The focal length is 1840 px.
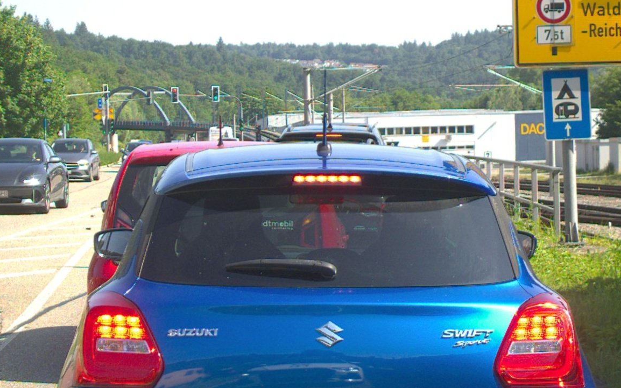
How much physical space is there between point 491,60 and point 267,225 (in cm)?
1336

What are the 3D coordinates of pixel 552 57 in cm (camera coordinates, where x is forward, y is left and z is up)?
(1949, -255, 142)

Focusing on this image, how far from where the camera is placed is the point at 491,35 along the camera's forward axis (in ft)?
64.4

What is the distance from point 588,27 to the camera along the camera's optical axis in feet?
63.9

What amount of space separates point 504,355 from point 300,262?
0.78m

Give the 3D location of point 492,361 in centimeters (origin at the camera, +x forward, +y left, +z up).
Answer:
(554, -54, -50)

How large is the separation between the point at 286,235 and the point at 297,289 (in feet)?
0.58

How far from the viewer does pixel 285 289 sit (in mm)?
5590

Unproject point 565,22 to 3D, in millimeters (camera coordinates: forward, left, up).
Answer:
(19473, -2682, 1790)

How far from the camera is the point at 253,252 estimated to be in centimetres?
686

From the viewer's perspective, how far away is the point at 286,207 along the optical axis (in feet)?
18.4

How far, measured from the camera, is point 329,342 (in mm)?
5216

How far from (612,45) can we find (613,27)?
7.6 inches

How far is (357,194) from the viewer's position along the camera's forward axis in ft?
19.1

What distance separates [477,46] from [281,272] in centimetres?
1296

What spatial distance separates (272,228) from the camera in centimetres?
604

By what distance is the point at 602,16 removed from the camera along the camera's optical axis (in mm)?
19468
